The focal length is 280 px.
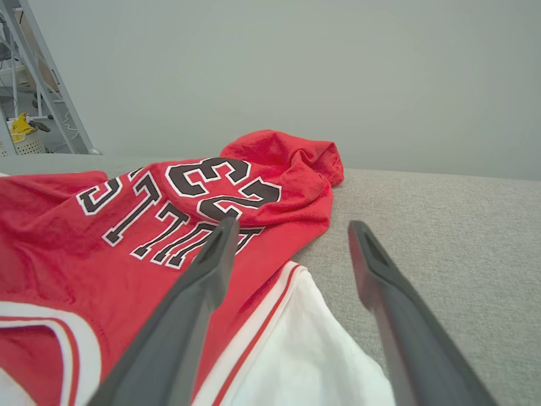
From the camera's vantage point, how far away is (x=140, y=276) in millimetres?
220

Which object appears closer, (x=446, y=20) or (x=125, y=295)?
(x=125, y=295)

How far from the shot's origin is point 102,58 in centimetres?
62.4

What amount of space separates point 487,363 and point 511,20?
48.6 cm

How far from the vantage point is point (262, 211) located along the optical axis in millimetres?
249

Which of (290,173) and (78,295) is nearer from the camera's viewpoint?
(78,295)

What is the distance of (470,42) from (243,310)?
51.6 cm

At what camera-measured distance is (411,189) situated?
321 mm

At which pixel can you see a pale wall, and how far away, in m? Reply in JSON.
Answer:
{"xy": [316, 68], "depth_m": 0.500}

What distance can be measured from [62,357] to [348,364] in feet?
0.565

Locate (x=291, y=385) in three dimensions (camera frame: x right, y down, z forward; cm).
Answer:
(1.1, 9.7, 14.6)

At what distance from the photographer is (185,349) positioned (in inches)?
2.52

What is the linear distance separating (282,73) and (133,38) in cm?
32.3

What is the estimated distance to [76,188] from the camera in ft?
0.805

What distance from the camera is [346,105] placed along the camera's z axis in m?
0.523

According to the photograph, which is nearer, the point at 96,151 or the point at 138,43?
the point at 138,43

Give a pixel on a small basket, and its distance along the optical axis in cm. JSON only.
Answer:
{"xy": [25, 143], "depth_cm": 130.0}

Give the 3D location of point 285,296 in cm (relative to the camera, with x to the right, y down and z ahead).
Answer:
(1.0, 6.3, 18.6)

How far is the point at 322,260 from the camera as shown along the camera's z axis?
0.229 metres
